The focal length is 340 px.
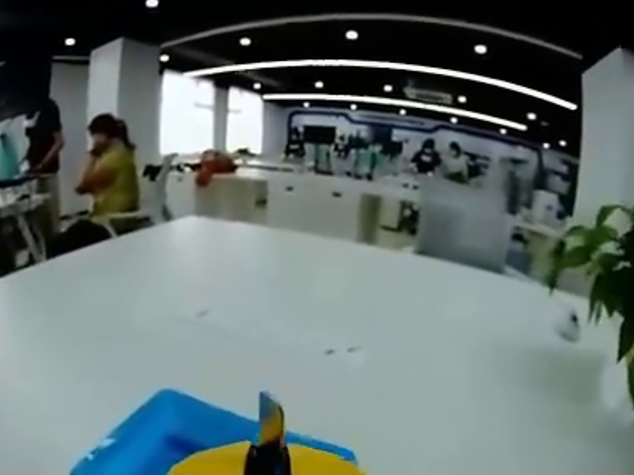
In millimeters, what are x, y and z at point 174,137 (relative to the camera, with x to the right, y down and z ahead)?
(-2201, -1651, 4962)

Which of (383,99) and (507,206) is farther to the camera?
(383,99)

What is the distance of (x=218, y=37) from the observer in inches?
155.16

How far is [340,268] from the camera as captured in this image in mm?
746

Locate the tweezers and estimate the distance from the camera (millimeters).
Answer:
[269, 424], 79 millimeters

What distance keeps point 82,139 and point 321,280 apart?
187.58 inches

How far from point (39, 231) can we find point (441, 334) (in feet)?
7.91

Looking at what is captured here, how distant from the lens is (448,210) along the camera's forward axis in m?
1.47

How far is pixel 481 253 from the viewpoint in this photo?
1.42 metres

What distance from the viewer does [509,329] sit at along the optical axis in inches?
21.21

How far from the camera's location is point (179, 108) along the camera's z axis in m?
4.94

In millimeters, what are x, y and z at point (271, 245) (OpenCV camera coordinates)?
(-116, 20, 866)

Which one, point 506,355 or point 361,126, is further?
point 361,126

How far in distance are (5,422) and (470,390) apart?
0.53 meters

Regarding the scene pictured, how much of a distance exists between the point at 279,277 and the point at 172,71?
17.581ft

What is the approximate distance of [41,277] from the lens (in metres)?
0.52

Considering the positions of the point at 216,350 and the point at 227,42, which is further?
the point at 227,42

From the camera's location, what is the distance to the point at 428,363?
16.58 inches

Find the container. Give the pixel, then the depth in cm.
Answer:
(134, 472), 19.2 cm
